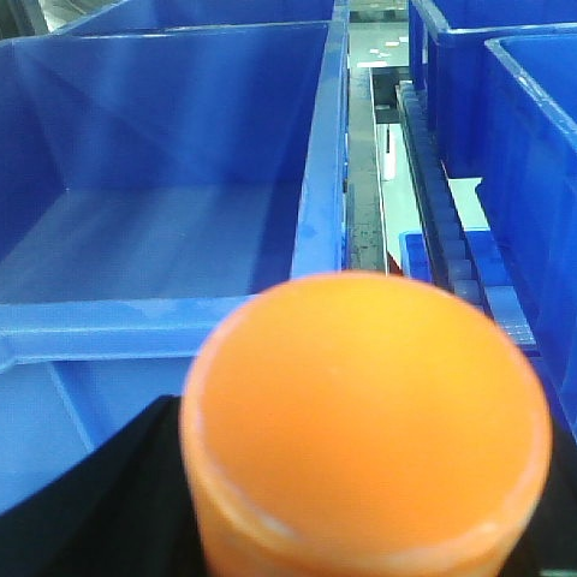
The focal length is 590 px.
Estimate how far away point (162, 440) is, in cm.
9.4
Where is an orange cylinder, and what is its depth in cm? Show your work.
Pixel: (363, 409)
Edge pixels: (179, 423), (549, 423)
Size in the image = 549 - 179 = 370 px
True size ≈ 4.6 cm
Depth = focal length · true size / size in the image = 590 · 4.6 / 370 = 7.3 cm
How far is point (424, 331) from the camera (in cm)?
8.2
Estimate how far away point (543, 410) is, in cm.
7.6
